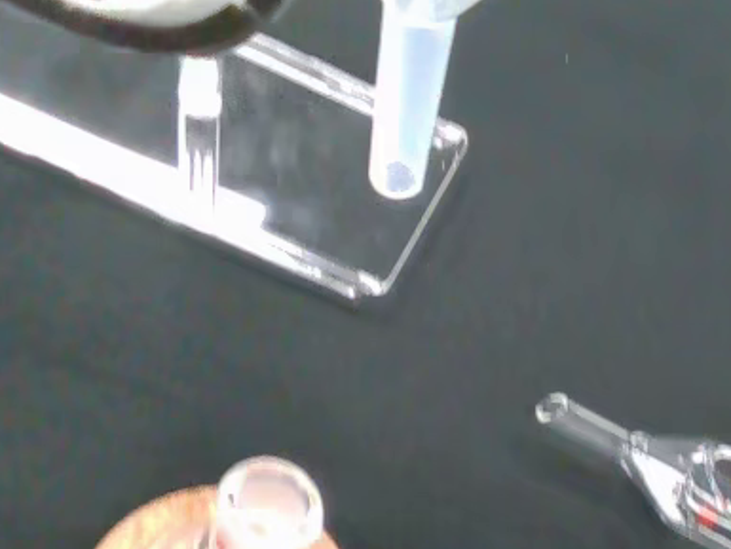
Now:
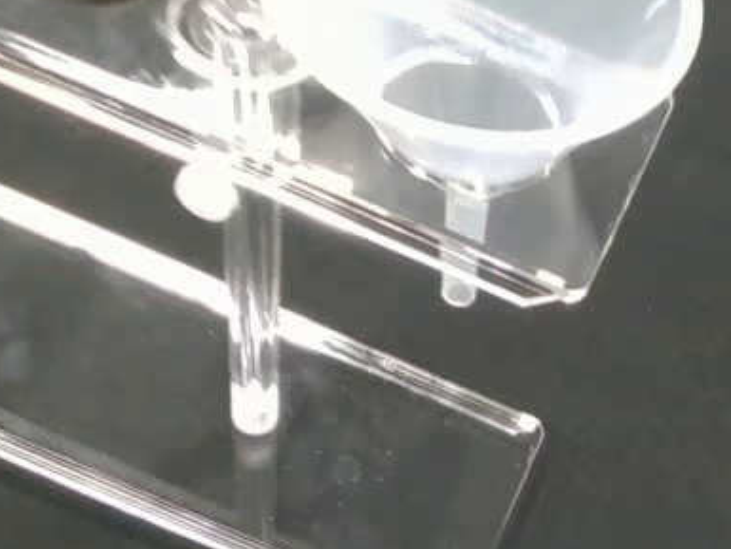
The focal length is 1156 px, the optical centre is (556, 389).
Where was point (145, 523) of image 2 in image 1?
[99, 188]
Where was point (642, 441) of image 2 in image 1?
[557, 157]
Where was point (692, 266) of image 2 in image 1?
[605, 21]
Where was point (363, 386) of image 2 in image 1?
[300, 91]
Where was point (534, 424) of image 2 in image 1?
[458, 136]
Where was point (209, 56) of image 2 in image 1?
out of view
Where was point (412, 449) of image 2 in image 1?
[346, 145]
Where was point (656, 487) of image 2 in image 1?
[568, 194]
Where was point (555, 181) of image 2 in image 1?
out of view
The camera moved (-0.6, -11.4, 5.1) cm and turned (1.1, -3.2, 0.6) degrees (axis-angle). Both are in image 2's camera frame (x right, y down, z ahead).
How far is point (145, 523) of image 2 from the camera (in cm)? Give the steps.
Match in image 1: (99, 188)
Lens distortion: small
Without the rotation = (99, 188) rotated by (-1.1, 3.2, -0.6) degrees = (171, 219)
Shift in y = 219 − 523 = -304 px
Pixels from centre = 219 − 389 = -170 px
Depth = (focal length × move down − pixels from centre × move ahead) / shift = (1156 × (-11.4) − (-170) × 5.1) / (-304) = (-13178.4 − (-867)) / (-304) = -12311.4 / (-304) = 40.5 cm
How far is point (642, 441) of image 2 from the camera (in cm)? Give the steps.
Match in image 1: (557, 157)
Lens distortion: small
Without the rotation = (557, 157) rotated by (-1.1, 3.2, -0.6) degrees = (619, 179)
Shift in y = 179 − 441 = -262 px
Pixels from centre = 179 − 389 = -210 px
Depth = (focal length × move down − pixels from centre × move ahead) / shift = (1156 × (-11.4) − (-210) × 5.1) / (-262) = (-13178.4 − (-1071)) / (-262) = -12107.4 / (-262) = 46.2 cm
